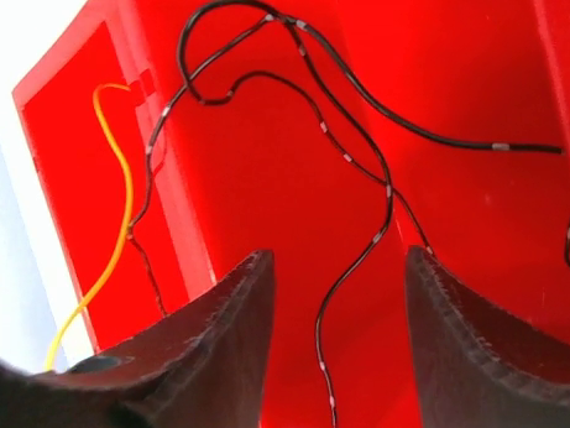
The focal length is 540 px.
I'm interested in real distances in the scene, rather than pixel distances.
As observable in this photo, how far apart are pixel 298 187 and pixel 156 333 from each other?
87mm

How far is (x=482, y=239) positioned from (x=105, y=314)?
6.63 inches

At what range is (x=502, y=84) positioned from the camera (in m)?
0.148

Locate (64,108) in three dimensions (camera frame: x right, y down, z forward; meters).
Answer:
(-0.093, -0.045, 0.236)

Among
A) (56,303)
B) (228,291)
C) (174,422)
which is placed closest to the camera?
(174,422)

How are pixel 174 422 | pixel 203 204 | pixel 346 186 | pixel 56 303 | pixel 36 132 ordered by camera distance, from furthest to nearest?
pixel 56 303
pixel 36 132
pixel 346 186
pixel 203 204
pixel 174 422

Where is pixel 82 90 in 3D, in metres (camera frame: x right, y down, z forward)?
(-0.081, -0.050, 0.222)

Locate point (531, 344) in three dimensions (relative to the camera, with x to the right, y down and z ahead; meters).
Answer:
(0.037, 0.020, 0.077)

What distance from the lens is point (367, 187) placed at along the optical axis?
18.5 cm

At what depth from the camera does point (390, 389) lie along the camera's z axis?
0.579 ft

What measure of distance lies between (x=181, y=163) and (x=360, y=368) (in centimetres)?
8.6

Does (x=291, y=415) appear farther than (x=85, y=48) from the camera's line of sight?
No

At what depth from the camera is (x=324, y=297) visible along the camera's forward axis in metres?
0.172

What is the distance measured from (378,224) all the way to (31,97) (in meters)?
0.151

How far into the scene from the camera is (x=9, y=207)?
2.104 ft

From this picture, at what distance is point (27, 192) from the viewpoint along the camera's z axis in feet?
1.834

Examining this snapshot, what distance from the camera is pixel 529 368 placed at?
0.064 m

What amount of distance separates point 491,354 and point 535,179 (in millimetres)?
93

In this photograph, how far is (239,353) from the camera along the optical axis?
0.100 m

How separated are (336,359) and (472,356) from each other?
101 millimetres

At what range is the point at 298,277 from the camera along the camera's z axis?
0.545 ft

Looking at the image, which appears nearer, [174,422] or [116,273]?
[174,422]

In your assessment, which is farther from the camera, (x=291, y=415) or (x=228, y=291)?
(x=291, y=415)
